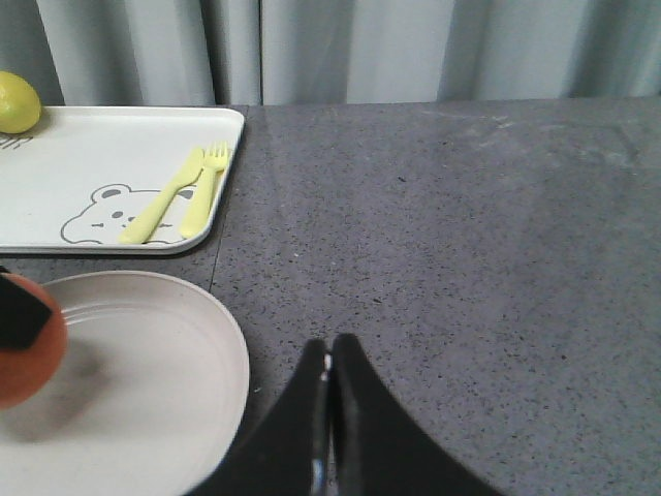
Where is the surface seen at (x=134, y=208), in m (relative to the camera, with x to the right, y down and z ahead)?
(-0.172, -0.025, 0.458)

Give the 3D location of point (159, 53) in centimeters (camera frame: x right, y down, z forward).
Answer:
(-20.3, -22.1, 61.9)

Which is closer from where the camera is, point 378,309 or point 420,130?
point 378,309

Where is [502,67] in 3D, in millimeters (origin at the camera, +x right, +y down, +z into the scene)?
(226, -217, 661)

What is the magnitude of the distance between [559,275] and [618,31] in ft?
1.406

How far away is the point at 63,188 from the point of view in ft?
1.586

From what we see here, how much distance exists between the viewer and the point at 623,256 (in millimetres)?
410

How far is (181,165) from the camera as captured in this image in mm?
518

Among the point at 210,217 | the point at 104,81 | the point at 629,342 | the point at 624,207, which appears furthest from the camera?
the point at 104,81

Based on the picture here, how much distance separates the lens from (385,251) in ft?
1.363

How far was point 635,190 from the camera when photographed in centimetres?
48.9

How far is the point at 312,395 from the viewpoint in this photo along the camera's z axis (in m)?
0.086

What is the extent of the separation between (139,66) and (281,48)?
0.595ft

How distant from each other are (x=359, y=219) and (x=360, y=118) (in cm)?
21.2

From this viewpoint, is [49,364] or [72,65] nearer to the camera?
[49,364]

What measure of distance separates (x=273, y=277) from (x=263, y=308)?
3.3cm

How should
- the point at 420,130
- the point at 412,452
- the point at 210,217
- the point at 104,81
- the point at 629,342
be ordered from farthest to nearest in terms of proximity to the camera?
the point at 104,81 > the point at 420,130 > the point at 210,217 > the point at 629,342 > the point at 412,452

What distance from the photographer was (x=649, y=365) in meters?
0.325

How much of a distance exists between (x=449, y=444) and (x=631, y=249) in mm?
248

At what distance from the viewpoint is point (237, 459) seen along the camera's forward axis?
0.228ft

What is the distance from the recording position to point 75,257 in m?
0.409

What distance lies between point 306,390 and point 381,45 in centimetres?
60.9
